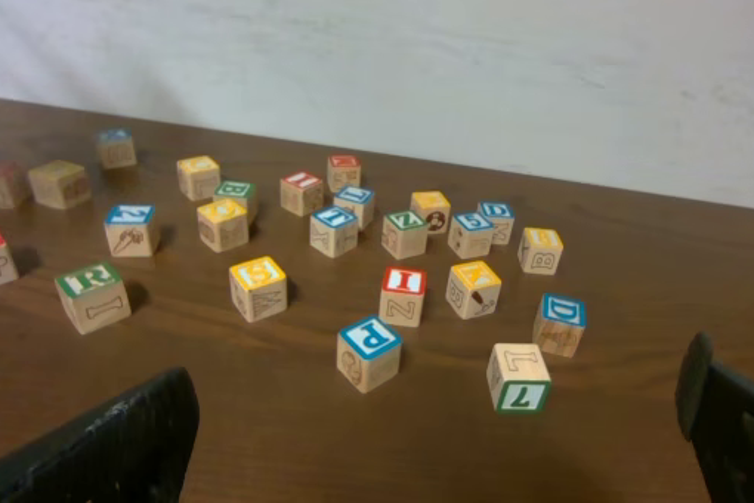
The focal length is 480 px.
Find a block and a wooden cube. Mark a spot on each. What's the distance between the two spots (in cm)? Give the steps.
Block: at (368, 341), depth ≈ 29.3 cm
Wooden cube: at (516, 375), depth ≈ 28.6 cm
Gap in the image plane ≈ 9.1 cm
Depth gap = 29.3 - 28.6 = 0.7 cm
Total distance = √(gap in the image plane² + depth gap²) = √(9.1² + 0.7²) = 9.1 cm
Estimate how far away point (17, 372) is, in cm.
27.5
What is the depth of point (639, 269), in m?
0.467
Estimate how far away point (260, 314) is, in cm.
33.5
